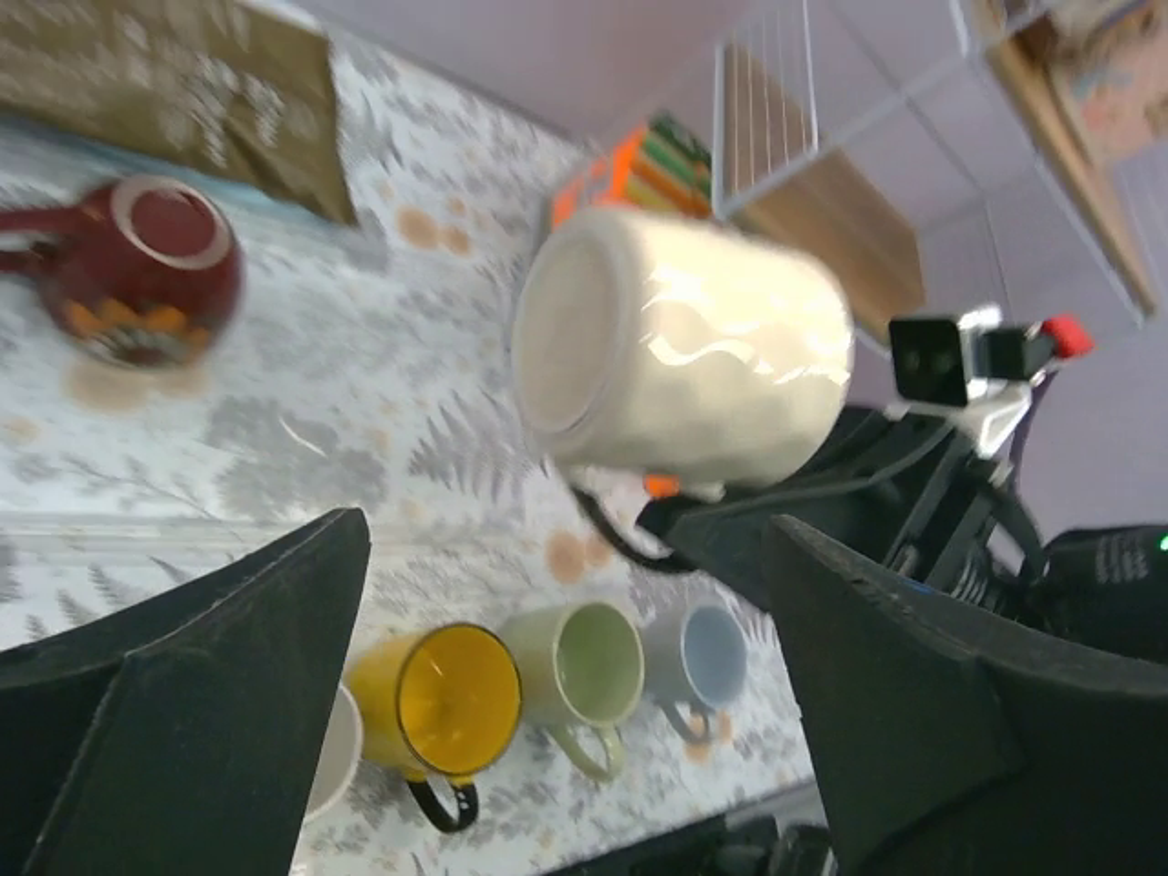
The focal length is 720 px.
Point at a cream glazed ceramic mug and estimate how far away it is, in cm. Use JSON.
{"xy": [683, 347], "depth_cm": 20.0}
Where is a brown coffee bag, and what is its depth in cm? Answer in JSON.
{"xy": [212, 86], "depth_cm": 46.0}
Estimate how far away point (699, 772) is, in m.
0.658
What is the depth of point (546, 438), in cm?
22.7
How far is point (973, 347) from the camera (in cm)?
28.8
